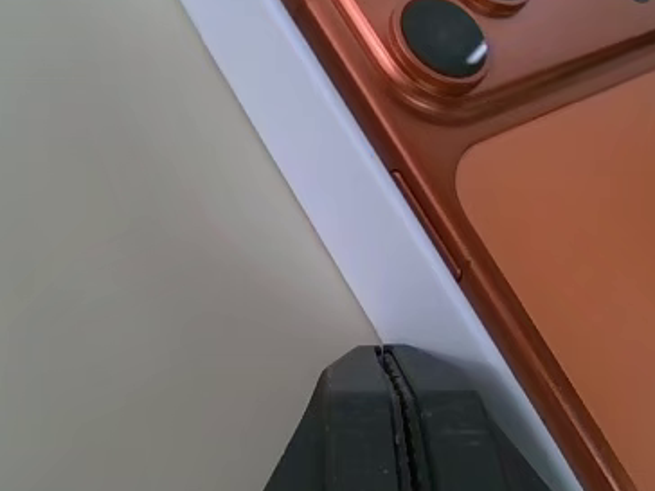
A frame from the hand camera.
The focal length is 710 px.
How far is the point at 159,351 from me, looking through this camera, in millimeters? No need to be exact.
approximately 98 millimetres
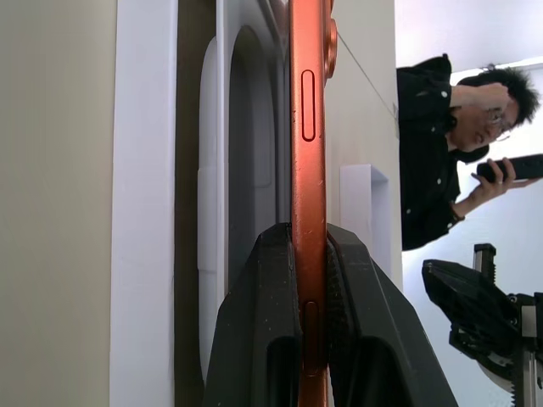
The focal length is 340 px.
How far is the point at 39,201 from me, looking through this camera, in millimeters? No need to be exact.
approximately 75 millimetres
